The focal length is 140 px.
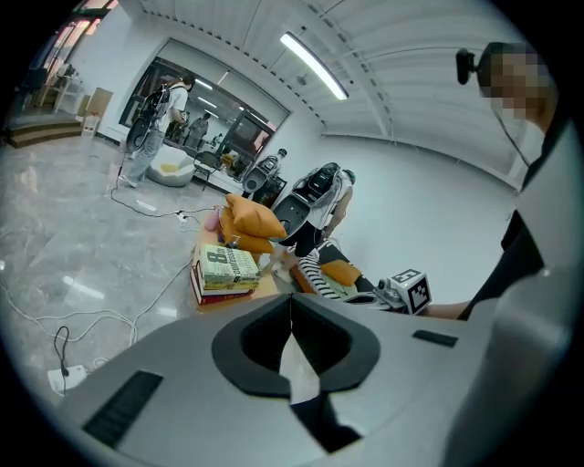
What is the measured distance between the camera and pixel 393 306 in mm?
199

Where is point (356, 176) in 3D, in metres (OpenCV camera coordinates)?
(1.158, -0.941, 2.189)

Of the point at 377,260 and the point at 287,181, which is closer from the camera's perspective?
the point at 377,260

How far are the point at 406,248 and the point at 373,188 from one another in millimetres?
1033

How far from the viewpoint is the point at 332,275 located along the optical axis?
4.589 feet

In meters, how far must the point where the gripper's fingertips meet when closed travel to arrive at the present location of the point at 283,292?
1.568

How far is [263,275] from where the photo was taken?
0.867 meters

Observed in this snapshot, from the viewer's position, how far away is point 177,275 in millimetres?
876

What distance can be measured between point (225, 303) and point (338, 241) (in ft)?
6.241

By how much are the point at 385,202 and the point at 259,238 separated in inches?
71.04

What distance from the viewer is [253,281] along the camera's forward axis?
1.899 ft

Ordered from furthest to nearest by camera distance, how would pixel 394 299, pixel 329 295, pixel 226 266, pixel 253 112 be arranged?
1. pixel 253 112
2. pixel 329 295
3. pixel 226 266
4. pixel 394 299

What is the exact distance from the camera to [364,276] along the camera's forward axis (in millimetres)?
1642

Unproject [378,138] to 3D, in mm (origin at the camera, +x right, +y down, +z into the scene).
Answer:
(1541, -1615, 1904)

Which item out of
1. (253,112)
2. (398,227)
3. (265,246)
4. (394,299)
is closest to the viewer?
(394,299)

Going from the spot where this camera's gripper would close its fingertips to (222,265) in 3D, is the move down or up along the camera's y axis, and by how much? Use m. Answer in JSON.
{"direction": "down", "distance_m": 0.088}

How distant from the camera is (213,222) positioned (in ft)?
2.911

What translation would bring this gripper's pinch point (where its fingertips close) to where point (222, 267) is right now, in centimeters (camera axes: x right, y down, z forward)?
(-27.1, 9.3, 38.1)

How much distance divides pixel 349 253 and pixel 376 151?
184.0cm

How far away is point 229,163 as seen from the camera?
3074 millimetres

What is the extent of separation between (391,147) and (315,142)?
2.003 metres

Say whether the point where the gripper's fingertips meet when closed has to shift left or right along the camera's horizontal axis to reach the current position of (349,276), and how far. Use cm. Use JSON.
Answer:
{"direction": "right", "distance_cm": 60.8}

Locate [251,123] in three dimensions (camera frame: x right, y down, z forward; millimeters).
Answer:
(-926, -2542, 2733)

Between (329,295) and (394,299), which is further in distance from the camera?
(329,295)

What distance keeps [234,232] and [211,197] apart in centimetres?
212.6

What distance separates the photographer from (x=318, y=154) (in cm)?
313.8

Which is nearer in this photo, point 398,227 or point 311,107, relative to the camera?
point 398,227
